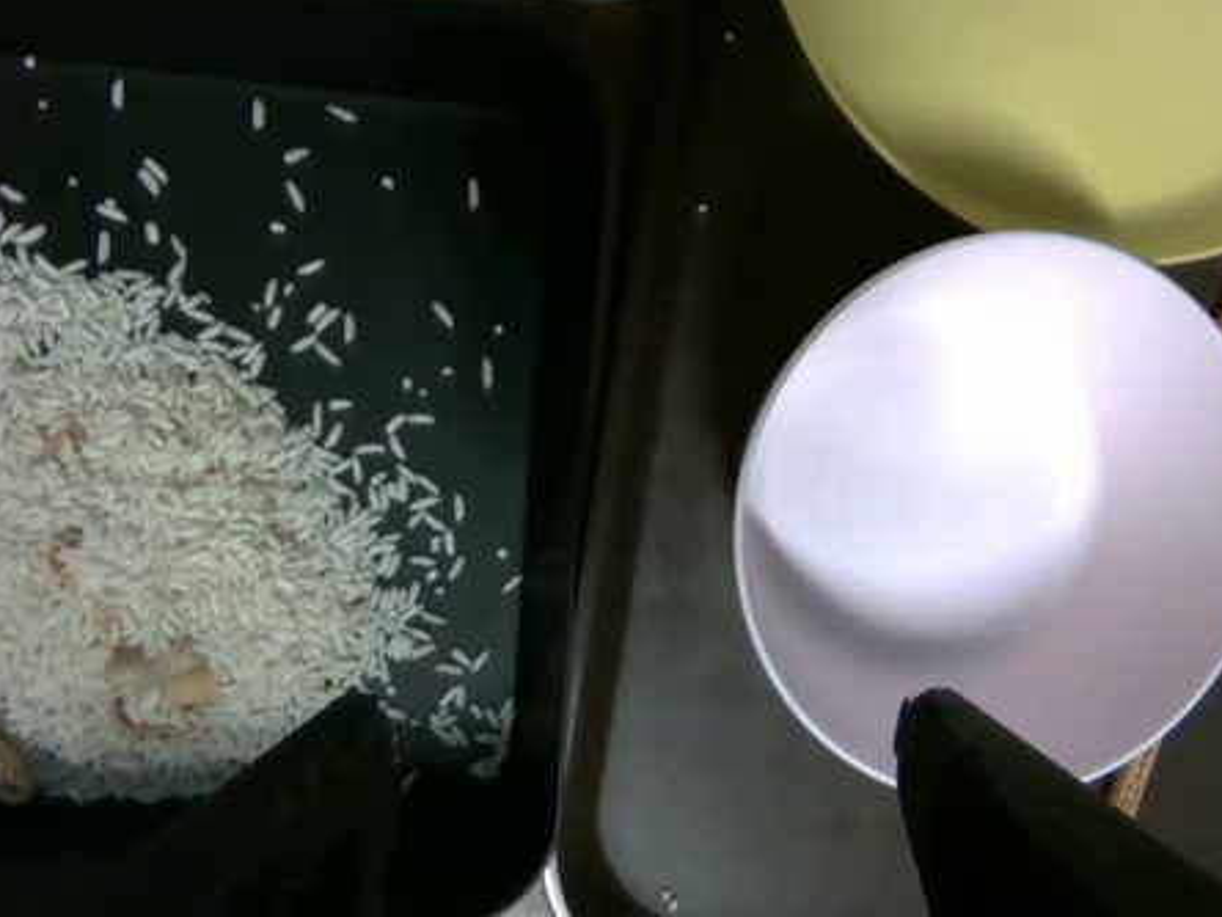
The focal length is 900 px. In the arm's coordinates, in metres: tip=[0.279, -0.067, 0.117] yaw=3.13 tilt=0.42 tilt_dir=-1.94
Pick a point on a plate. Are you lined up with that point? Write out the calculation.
Plate: at (1132, 86)
Going straight down, the gripper lands at: (557, 534)
Offset right in the image: about 0.147 m
Offset up in the image: about 0.114 m
Image right, in the arm's axes = (cos(yaw), sin(yaw)) = (cos(3.13), sin(3.13)) = (-1.000, 0.012)
Image up, in the arm's axes = (-sin(yaw), cos(yaw)) = (-0.012, -1.000)
Move = offset right * image right + offset up * image up = 0.147 * (-1.000, 0.012) + 0.114 * (-0.012, -1.000) = (-0.148, -0.112) m
New position = tip + move = (0.279, -0.067) + (-0.148, -0.112) = (0.131, -0.179) m
Length of the move = sqrt((-0.148)^2 + (-0.112)^2) = 0.186 m
Lined up (within 0.02 m)? 0.186 >= 0.02, so no
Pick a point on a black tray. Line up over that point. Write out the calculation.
Black tray: at (483, 103)
Going straight down, the gripper lands at: (557, 534)
Offset right in the image: about -0.018 m
Offset up in the image: about 0.100 m
Image right, in the arm's axes = (cos(yaw), sin(yaw)) = (cos(3.13), sin(3.13)) = (-1.000, 0.012)
Image up, in the arm's axes = (-sin(yaw), cos(yaw)) = (-0.012, -1.000)
Move = offset right * image right + offset up * image up = -0.018 * (-1.000, 0.012) + 0.100 * (-0.012, -1.000) = (0.017, -0.100) m
New position = tip + move = (0.279, -0.067) + (0.017, -0.100) = (0.296, -0.167) m
Length of the move = sqrt(0.017^2 + (-0.100)^2) = 0.101 m
Lined up before moving (within 0.02 m)? 0.101 >= 0.02, so no
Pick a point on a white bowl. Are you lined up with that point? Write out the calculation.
White bowl: at (1008, 499)
Going straight down, the gripper lands at: (557, 534)
Offset right in the image: about 0.116 m
Offset up in the image: about 0.006 m
Image right, in the arm's axes = (cos(yaw), sin(yaw)) = (cos(3.13), sin(3.13)) = (-1.000, 0.012)
Image up, in the arm's axes = (-sin(yaw), cos(yaw)) = (-0.012, -1.000)
Move = offset right * image right + offset up * image up = 0.116 * (-1.000, 0.012) + 0.006 * (-0.012, -1.000) = (-0.116, -0.005) m
New position = tip + move = (0.279, -0.067) + (-0.116, -0.005) = (0.163, -0.072) m
Length of the move = sqrt((-0.116)^2 + (-0.005)^2) = 0.116 m
Lined up (within 0.02 m)? 0.116 >= 0.02, so no
